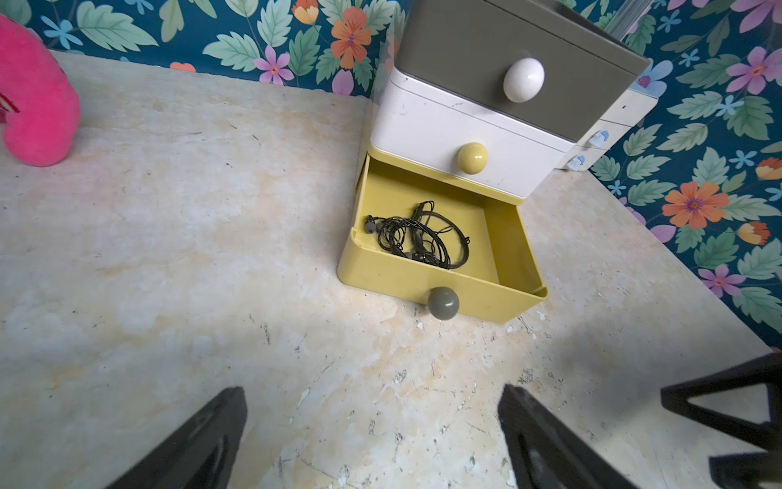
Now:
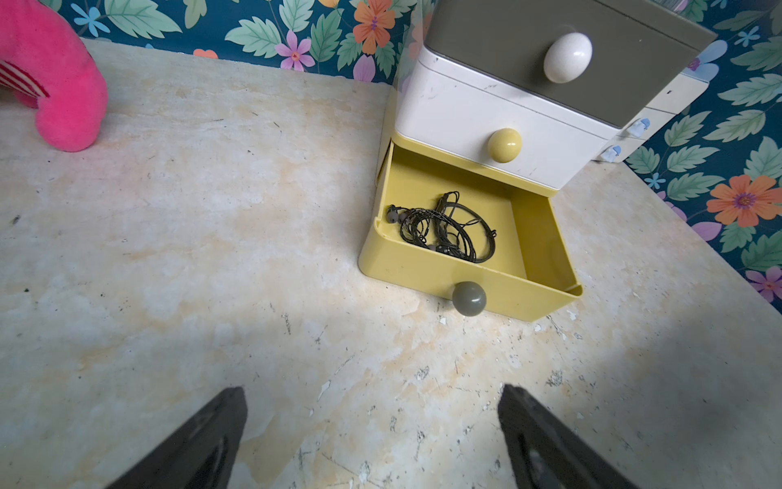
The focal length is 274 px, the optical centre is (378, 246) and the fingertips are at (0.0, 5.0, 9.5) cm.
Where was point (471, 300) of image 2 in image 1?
[445, 304]
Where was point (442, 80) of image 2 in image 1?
[412, 98]
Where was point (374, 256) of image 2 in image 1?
[352, 264]
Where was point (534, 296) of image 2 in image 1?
[504, 299]
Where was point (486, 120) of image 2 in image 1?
[455, 135]
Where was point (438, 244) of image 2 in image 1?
[415, 251]
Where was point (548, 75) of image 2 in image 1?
[508, 95]
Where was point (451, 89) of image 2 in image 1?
[421, 107]
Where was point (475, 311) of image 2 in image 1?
[448, 315]
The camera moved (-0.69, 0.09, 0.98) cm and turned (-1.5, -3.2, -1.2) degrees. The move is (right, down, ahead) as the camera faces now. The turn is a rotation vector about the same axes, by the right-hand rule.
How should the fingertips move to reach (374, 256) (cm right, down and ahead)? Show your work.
Match in image 1: (352, 264)
Lens distortion: small
Corrected for the turn = (352, 264) rotated by (1.5, 3.2, 1.2) degrees = (367, 256)
Parallax in x = 367 - 374 = -7 px, too small to triangulate
Estimated depth ≈ 23.6 cm
Right of the camera = (x - centre x) × depth / focal length = (374 - 378) × 23.6 / 274 = -0.3 cm
Down from the camera = (y - centre y) × depth / focal length = (256 - 246) × 23.6 / 274 = 0.9 cm
Offset = (right, down, depth) - fingertips = (-0.3, 0.9, 23.6) - (0.0, 5.0, 9.5) = (-0.3, -4.1, 14.1) cm
Would the fingertips close on that exact spot? no
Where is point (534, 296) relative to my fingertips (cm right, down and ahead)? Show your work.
Match in image 1: (504, 299)
Lens distortion: small
Corrected for the turn = (504, 299) rotated by (1.5, 3.2, 1.2) degrees = (521, 296)
Parallax in x = 521 - 534 = -13 px
Pixels from centre = 521 - 378 = 143 px
Depth = (focal length × move right - pixels from centre × move ahead) / parallax = (274 × (-0.69) - 143 × 0.98) / (-13) = (-189.06 - 140.14) / (-13) = -329.2 / (-13) = 25.3 cm
Right of the camera ≈ 14.5 cm
Down from the camera ≈ 4.4 cm
Offset = (right, down, depth) - fingertips = (14.5, 4.4, 25.3) - (0.0, 5.0, 9.5) = (14.5, -0.6, 15.8) cm
Would the fingertips close on that exact spot? no
